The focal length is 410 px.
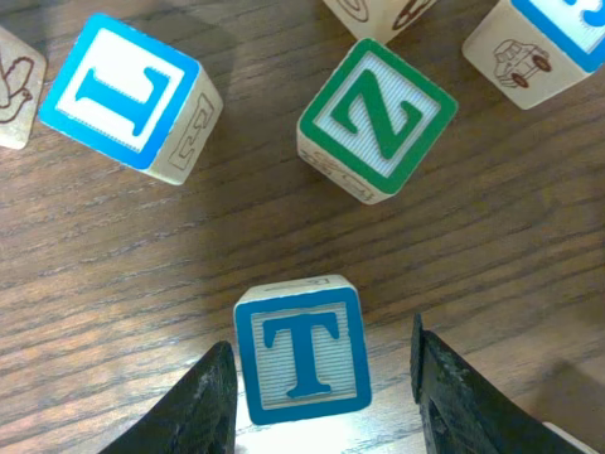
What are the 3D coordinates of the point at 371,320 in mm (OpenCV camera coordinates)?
(22, 29, 128)

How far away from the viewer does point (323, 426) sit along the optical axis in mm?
127

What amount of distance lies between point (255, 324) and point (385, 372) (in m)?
0.054

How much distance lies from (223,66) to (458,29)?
77 millimetres

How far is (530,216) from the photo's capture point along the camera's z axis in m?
0.129

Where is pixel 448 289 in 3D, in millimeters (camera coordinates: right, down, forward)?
(46, 20, 128)

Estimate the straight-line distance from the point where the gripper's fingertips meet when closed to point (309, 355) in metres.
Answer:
0.005

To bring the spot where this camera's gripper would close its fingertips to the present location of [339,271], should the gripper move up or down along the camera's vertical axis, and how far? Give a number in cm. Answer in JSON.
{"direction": "up", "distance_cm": 2.0}

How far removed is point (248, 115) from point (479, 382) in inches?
3.87

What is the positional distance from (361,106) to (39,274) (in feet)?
0.354

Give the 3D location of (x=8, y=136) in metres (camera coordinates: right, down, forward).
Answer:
(-0.085, -0.026, 0.120)

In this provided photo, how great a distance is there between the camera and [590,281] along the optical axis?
0.422 feet

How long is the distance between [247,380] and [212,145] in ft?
0.233

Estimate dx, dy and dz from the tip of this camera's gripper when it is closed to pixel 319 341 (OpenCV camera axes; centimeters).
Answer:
(0.1, -0.8, 0.0)

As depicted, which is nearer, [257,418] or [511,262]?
[257,418]

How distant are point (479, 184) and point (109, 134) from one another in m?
0.108

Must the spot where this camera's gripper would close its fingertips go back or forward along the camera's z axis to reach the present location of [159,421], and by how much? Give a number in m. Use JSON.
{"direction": "back", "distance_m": 0.033}

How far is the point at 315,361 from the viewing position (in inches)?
3.74

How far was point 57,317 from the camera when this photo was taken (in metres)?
0.127

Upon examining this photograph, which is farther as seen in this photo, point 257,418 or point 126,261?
point 126,261

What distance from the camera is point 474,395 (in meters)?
0.065

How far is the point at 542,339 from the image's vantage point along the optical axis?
0.128 metres

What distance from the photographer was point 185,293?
0.418 ft

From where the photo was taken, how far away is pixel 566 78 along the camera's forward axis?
4.18 inches

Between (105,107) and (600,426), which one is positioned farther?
(600,426)
